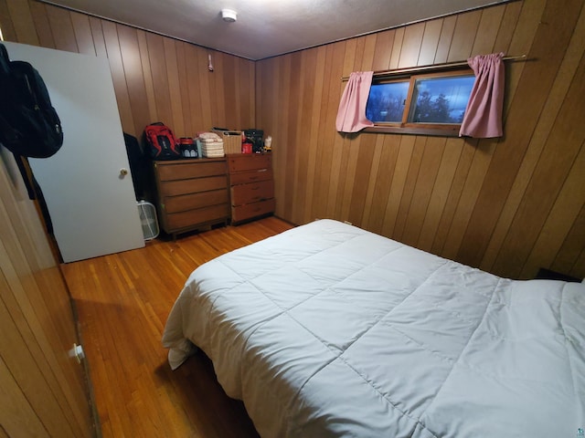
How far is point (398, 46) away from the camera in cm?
207

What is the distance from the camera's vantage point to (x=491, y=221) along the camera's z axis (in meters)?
1.86

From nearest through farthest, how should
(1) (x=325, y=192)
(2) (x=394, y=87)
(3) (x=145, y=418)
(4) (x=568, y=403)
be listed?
1. (4) (x=568, y=403)
2. (3) (x=145, y=418)
3. (2) (x=394, y=87)
4. (1) (x=325, y=192)

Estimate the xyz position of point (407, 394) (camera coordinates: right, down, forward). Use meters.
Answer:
(0.36, 0.55, 0.72)

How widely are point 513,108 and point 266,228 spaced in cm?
279

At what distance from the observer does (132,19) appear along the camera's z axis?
2.25 meters

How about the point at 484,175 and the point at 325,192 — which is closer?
the point at 484,175

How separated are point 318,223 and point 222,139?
186cm

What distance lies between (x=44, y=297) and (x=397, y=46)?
291cm

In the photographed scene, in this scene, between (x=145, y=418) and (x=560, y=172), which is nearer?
(x=145, y=418)

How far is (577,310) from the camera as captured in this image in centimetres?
94

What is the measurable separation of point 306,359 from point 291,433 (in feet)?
0.72

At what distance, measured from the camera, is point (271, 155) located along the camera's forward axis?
3535mm

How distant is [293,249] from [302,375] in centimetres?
82

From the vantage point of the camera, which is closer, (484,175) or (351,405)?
(351,405)

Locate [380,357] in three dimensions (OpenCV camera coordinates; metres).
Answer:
(0.32, 0.50, 0.83)

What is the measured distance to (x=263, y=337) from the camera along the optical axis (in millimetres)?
907

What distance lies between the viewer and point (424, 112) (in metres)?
2.12

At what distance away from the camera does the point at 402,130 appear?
2188mm

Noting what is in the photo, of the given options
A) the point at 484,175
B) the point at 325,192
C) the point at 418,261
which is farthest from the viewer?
the point at 325,192

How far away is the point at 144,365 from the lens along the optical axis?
1.39 meters

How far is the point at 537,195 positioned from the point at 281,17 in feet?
8.18

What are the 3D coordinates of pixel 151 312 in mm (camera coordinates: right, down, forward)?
(-1086, 720, 1770)
